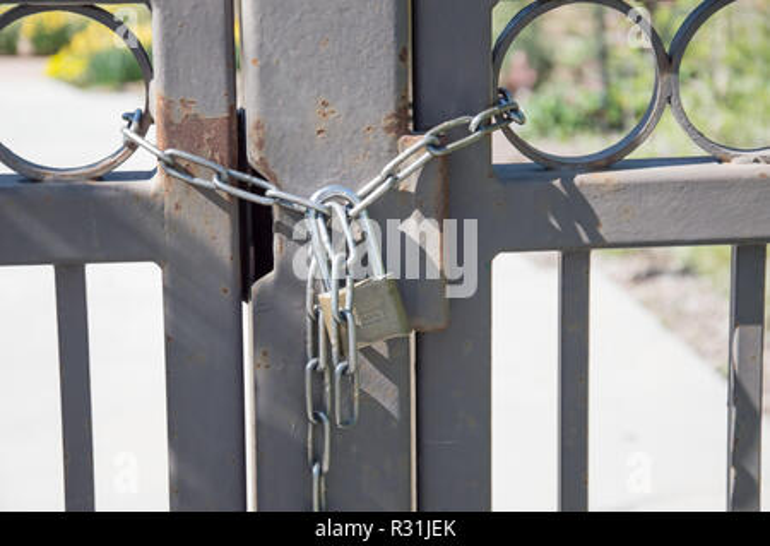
Depth of the brass padlock at (368, 300) from the viewer?
a: 0.97 meters
b: 1.42 meters
a

So is the point at (98, 4) further from the camera than 0.5 meters, would you say?
a: No
b: Yes
b

Measure how far the brass padlock at (368, 300) and the vertical metal bar at (745, 379) are from each other.
a: 0.16 meters
b: 0.27 meters
b

In this picture, how far from the camera is the padlock shackle at (361, 221)?
a: 1.43 meters
b: 0.97 meters
b

I'd like the distance from the camera to the point at (194, 74).
a: 4.64 meters
b: 2.76 meters
c: 1.65 meters
d: 0.98 meters
d

Along the viewing direction, how far away is the vertical metal bar at (745, 379)?
a: 0.60 meters
b: 1.09 meters
c: 0.33 meters
b

Estimate the real-world distance between the point at (194, 74) and the padlock shackle at (361, 221).
a: 0.13 meters
b: 0.21 meters
c: 0.05 meters
d: 0.08 meters
a

